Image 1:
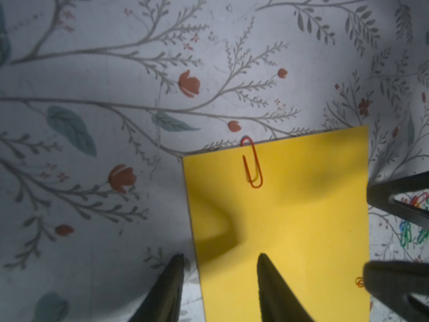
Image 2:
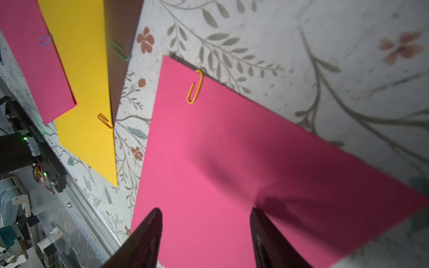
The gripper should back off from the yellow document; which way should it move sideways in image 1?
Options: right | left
left

